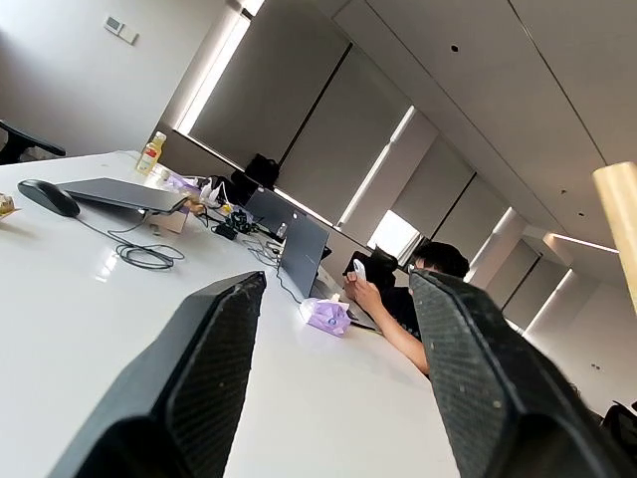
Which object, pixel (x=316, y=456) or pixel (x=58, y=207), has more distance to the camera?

pixel (x=58, y=207)

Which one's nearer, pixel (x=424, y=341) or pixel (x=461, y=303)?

pixel (x=461, y=303)

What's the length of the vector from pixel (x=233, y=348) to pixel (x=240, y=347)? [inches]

0.2 in

